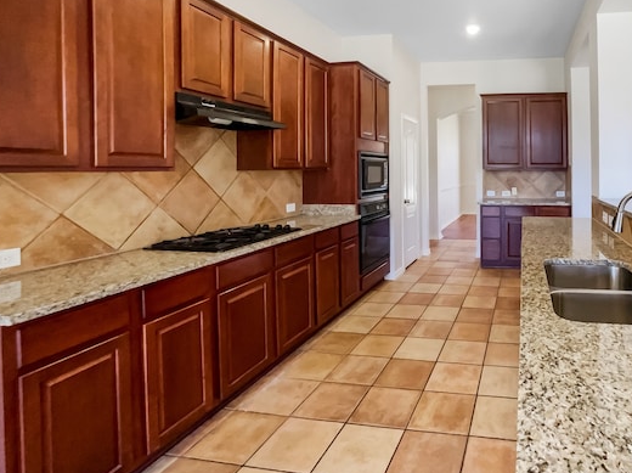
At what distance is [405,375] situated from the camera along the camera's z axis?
3.54 m

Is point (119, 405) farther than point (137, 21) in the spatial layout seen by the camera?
No

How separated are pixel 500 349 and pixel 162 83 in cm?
286

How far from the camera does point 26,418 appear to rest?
175 centimetres

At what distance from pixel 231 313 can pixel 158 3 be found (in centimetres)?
161

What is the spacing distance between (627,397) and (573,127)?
665 centimetres

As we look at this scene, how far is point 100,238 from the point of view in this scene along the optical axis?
9.24ft

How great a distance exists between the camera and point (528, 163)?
745cm

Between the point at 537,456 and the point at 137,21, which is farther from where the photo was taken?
the point at 137,21

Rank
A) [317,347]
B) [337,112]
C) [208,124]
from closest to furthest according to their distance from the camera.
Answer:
[208,124]
[317,347]
[337,112]

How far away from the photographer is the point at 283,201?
16.5 feet

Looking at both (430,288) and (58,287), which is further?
(430,288)

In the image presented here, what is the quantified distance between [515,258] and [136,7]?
5950mm

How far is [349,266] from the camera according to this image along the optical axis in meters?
5.05

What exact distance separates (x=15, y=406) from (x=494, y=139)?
694 cm

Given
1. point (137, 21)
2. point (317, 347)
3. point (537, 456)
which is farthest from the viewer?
point (317, 347)

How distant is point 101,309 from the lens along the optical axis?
2.04 m

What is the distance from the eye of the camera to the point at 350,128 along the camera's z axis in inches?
210

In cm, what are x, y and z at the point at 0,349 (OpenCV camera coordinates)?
(-93, 33, 166)

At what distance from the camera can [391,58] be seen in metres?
6.42

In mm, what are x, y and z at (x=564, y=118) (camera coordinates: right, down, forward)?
(3192, -1514, 7251)

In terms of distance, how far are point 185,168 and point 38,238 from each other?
1.20 metres

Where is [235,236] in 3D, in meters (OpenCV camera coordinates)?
(-0.50, 0.00, 3.49)
